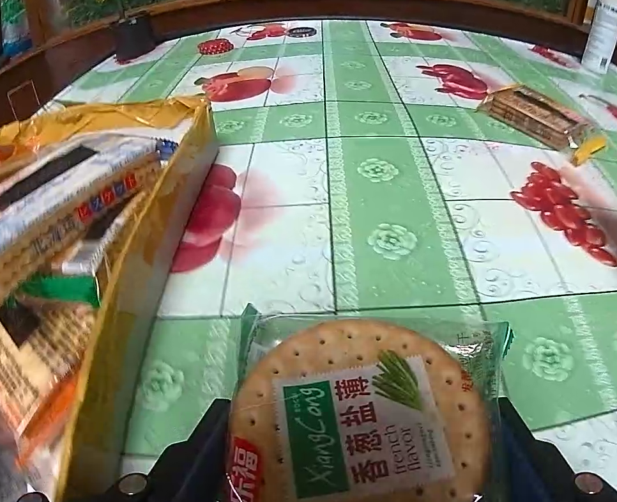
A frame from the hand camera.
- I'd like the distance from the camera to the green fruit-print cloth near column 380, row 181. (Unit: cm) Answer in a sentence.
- From the lens, the green fruit-print cloth near column 380, row 181 is about 21 cm away.
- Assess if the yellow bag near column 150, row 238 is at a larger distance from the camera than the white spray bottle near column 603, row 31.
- No
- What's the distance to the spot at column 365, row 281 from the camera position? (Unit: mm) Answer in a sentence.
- Looking through the camera, the spot at column 365, row 281 is about 164 mm away.
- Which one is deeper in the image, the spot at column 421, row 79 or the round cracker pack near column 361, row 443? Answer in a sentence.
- Of the round cracker pack near column 361, row 443 and the spot at column 421, row 79, the one sitting further away is the spot at column 421, row 79.
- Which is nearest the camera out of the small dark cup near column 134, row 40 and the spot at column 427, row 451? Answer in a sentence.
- For the small dark cup near column 134, row 40 versus the spot at column 427, row 451, closer to the camera is the spot at column 427, row 451.
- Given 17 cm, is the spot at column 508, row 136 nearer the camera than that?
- No
